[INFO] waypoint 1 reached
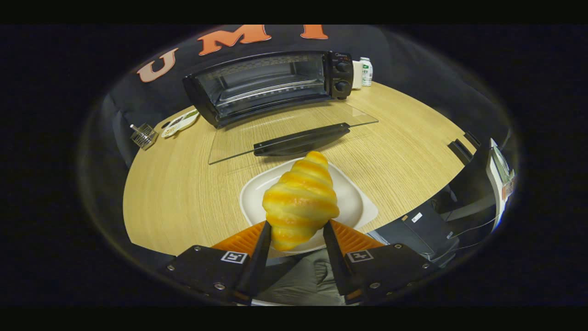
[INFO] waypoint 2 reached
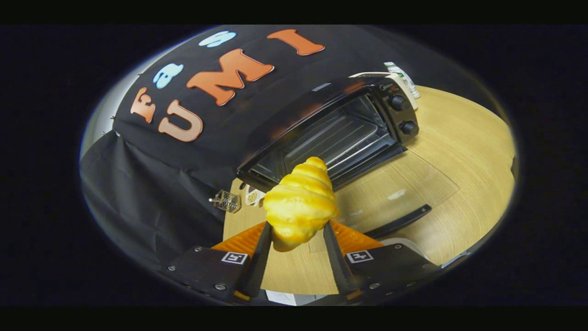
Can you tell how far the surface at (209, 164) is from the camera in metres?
approximately 0.889 metres

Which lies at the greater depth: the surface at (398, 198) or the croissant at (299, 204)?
the surface at (398, 198)

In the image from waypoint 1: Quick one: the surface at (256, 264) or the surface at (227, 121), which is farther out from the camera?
the surface at (227, 121)

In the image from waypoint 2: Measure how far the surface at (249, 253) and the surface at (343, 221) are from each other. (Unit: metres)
approximately 0.241 metres

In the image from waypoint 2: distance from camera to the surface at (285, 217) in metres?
approximately 0.121 metres

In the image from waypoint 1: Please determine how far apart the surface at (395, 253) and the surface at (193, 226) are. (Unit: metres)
approximately 0.268 metres

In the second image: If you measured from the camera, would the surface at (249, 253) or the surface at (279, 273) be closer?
the surface at (249, 253)

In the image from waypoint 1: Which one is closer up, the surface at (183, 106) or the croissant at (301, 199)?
the croissant at (301, 199)

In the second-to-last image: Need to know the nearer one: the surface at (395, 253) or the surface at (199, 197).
the surface at (395, 253)

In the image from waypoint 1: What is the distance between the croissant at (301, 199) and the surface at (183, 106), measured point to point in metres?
approximately 0.935 metres

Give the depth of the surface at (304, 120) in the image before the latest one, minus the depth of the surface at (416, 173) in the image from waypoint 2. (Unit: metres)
0.083 metres

